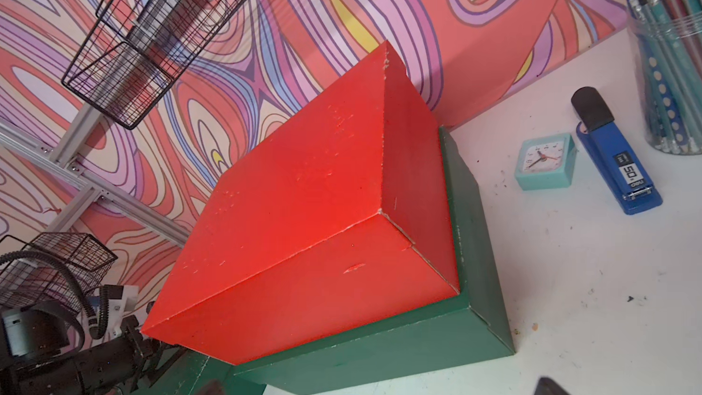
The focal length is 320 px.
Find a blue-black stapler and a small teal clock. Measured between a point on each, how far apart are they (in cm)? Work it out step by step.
Blue-black stapler: at (601, 137), depth ~ 35.2 cm
Small teal clock: at (545, 166), depth ~ 40.5 cm
Gap across the image ~ 4.2 cm
Depth gap = 40.5 - 35.2 = 5.3 cm
Distance = sqrt(gap across the image**2 + depth gap**2) = sqrt(4.2**2 + 5.3**2) = 6.8 cm
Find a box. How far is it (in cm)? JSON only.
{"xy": [451, 333], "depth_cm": 29.5}
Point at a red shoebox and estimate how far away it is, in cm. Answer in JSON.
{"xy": [319, 247], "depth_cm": 23.2}
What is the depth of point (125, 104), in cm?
63.2
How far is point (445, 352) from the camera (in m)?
0.327
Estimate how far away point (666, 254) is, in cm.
29.9
